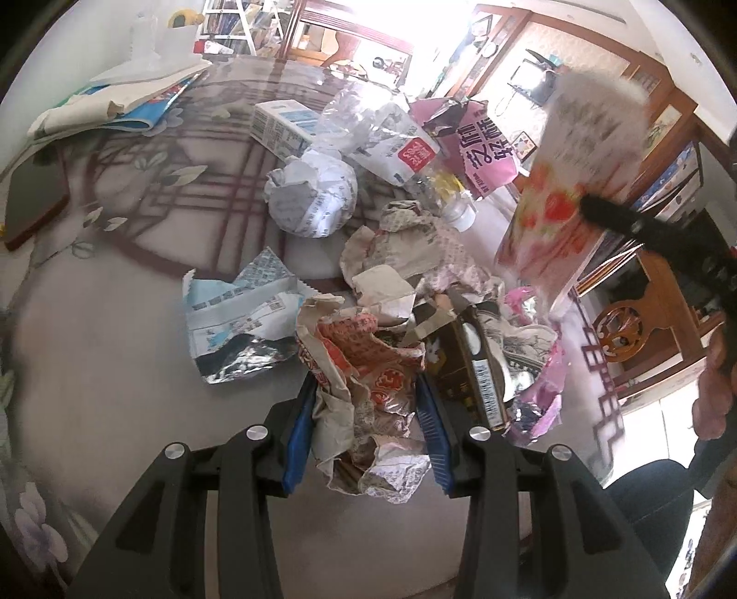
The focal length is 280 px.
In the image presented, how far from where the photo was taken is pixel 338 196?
165mm

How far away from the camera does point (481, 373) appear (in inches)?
5.24

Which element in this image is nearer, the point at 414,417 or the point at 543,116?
the point at 414,417

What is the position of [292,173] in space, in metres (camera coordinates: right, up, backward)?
(-0.045, 0.081, -0.149)

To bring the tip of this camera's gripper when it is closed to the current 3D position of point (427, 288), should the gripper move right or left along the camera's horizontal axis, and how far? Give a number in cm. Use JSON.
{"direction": "right", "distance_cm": 3.2}

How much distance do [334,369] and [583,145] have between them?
165mm

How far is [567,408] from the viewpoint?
0.721 feet

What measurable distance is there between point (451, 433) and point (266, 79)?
1.816ft

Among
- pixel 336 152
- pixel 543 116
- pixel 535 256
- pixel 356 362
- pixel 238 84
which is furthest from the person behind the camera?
pixel 543 116

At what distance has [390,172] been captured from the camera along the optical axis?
207mm

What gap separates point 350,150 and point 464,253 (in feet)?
0.40

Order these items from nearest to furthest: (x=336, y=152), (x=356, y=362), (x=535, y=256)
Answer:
1. (x=356, y=362)
2. (x=535, y=256)
3. (x=336, y=152)

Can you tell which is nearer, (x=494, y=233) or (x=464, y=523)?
(x=464, y=523)

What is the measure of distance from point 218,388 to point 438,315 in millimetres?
120

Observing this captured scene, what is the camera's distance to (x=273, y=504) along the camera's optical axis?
106mm

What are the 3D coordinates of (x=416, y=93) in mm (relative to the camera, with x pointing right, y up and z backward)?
(130, 589, -597)

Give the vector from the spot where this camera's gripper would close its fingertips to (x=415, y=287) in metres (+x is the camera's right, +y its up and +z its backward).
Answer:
(0.025, 0.047, -0.017)

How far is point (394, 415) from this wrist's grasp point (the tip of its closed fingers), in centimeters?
3.3

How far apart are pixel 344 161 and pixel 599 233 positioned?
0.619 feet

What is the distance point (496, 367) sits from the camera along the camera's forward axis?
0.457 feet

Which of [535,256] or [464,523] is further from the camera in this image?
[535,256]

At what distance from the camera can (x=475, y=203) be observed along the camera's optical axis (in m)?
0.34

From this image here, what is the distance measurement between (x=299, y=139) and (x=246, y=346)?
0.19 meters

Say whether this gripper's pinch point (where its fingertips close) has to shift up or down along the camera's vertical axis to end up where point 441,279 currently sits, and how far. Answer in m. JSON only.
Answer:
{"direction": "up", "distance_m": 0.051}

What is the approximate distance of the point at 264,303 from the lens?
0.12 m

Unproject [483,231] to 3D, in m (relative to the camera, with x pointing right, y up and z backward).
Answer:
(0.136, 0.094, -0.308)

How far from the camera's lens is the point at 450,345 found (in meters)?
0.14
